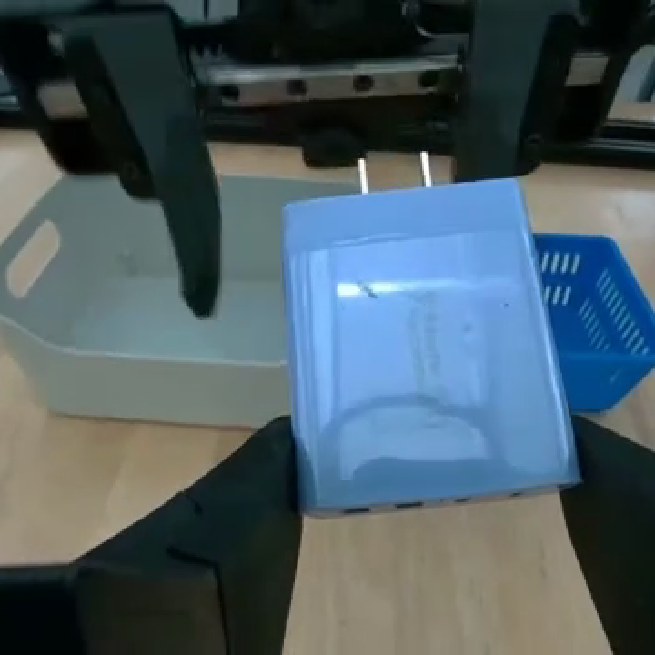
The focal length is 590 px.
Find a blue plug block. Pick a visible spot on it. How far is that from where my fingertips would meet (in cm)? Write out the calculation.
Where the fingertips would meet: pixel (427, 436), depth ≈ 11.0 cm
Blue plug block: pixel (430, 412), depth ≈ 9.7 cm
Ahead = object depth - fingertip depth = 9.7 - 11.0 = -1.3 cm
Right of the fingertips ≈ -0.1 cm
Down from the fingertips ≈ -0.6 cm
Total distance = √(ahead² + right² + down²) = √((-1.3)² + (-0.1)² + (-0.6)²) = 1.4 cm
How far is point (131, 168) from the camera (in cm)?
17.5
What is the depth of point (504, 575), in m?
0.269
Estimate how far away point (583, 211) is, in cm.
50.9
